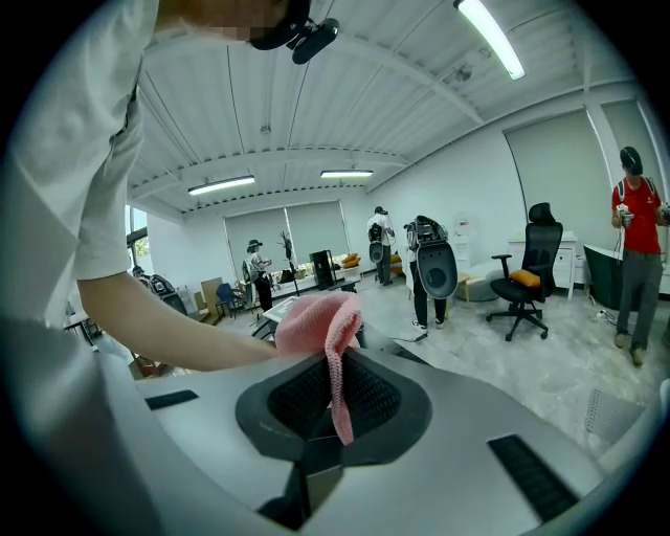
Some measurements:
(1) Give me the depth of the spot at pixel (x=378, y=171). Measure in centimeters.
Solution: Around 371.1 centimeters.
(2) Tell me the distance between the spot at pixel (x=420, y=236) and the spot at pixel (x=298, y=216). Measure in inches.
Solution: Just about 139.6 inches.
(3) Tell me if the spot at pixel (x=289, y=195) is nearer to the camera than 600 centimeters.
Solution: yes
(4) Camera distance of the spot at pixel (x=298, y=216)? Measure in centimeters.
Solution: Approximately 410.9 centimeters.
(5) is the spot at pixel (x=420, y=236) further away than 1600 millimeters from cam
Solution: no
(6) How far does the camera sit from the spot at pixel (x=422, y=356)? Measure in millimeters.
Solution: Approximately 1217 millimeters.
